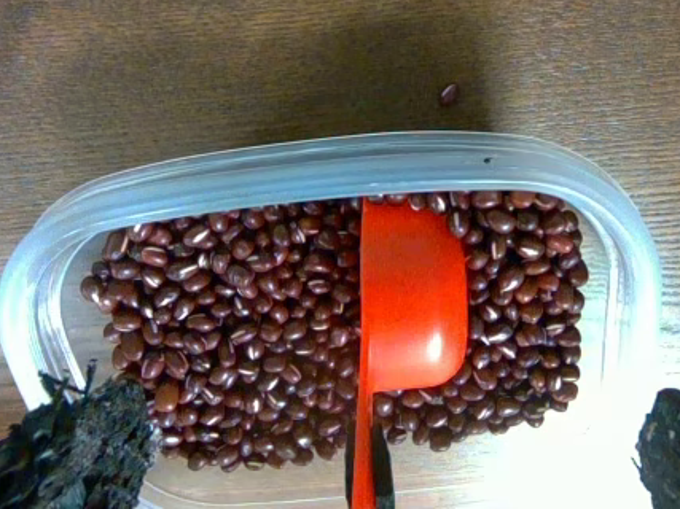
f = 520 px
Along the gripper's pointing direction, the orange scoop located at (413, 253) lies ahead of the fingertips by 0.049 m.
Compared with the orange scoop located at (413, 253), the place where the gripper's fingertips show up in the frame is lower.
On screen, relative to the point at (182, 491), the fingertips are higher.
